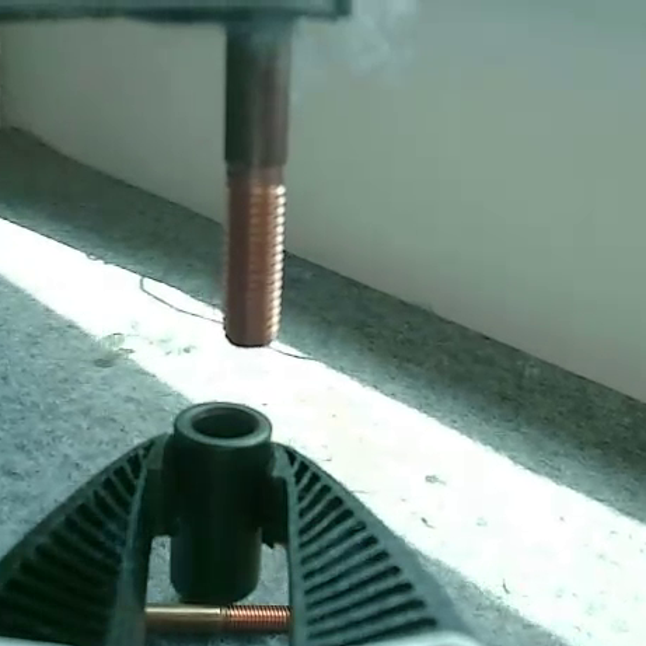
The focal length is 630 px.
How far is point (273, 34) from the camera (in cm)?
8.3
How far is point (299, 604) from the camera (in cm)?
8.3
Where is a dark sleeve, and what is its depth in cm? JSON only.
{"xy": [220, 491], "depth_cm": 11.7}
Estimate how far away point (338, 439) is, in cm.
33.8
